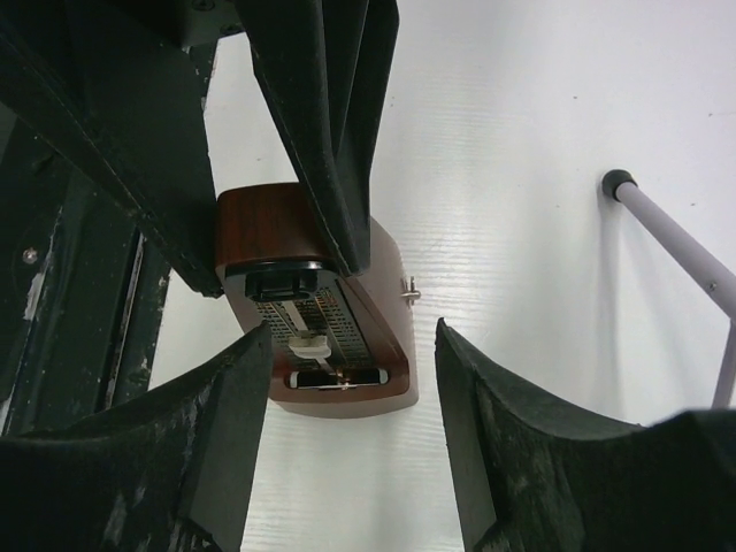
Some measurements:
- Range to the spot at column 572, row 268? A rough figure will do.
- 32 cm.
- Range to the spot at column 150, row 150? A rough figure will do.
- 12 cm.
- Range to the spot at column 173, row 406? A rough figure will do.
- 8 cm.
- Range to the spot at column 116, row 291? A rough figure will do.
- 34 cm.
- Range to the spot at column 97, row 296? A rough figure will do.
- 34 cm.
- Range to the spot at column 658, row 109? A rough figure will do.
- 35 cm.
